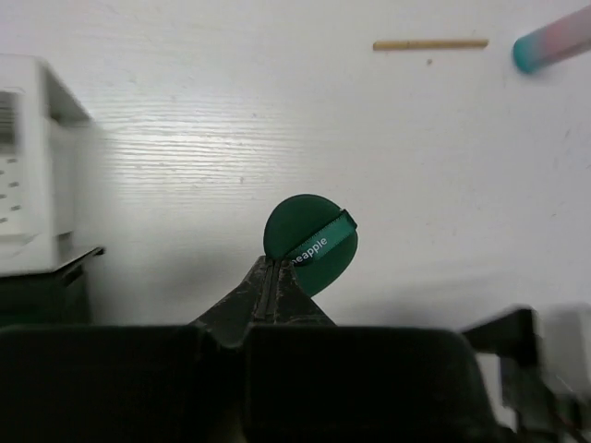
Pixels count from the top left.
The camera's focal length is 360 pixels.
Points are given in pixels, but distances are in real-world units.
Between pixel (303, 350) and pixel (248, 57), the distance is 350 mm.
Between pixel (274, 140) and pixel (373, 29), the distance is 163 mm.
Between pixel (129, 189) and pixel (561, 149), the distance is 531 mm.
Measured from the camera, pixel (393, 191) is 396 mm away.
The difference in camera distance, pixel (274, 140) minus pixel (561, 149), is -126 mm.
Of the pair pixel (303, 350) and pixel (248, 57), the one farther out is pixel (248, 57).
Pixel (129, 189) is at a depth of 311 mm.
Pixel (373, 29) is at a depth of 377 mm.
